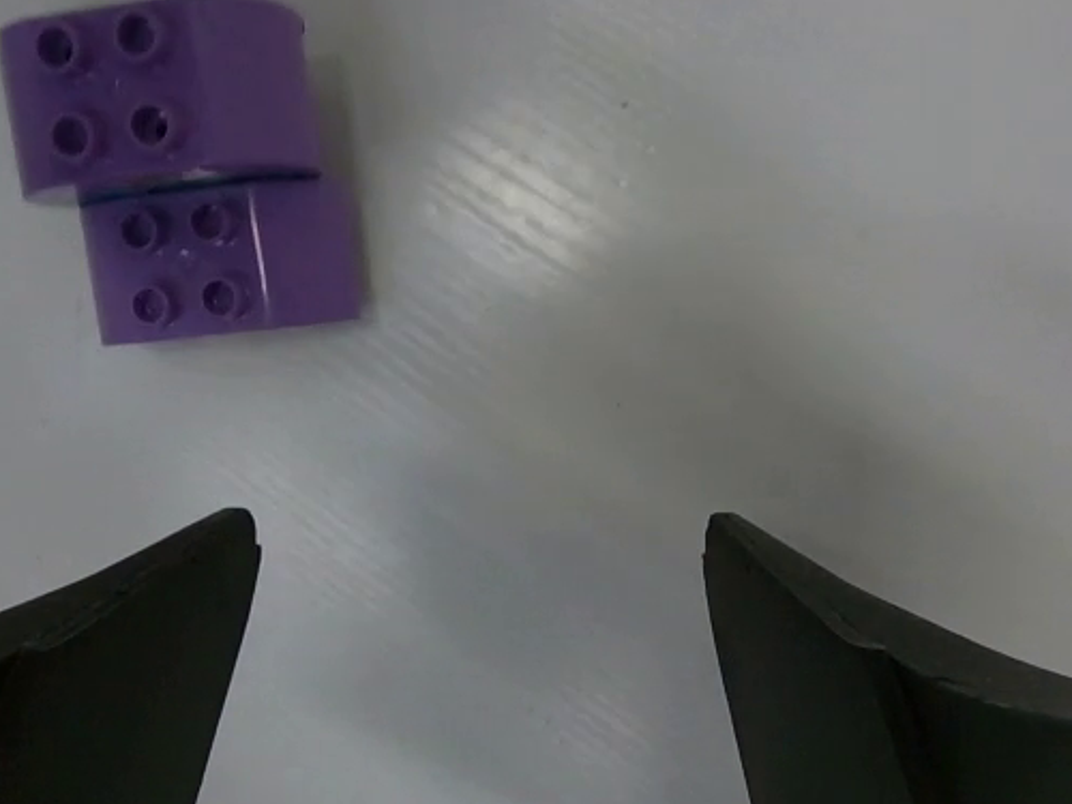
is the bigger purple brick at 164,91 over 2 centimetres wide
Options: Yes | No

Yes

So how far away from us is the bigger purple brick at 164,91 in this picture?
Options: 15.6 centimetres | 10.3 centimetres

15.6 centimetres

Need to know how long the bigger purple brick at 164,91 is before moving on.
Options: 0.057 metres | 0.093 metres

0.057 metres

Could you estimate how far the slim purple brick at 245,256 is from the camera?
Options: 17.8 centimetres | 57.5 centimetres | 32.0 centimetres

17.8 centimetres

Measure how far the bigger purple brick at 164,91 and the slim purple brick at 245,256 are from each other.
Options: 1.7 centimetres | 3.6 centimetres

3.6 centimetres

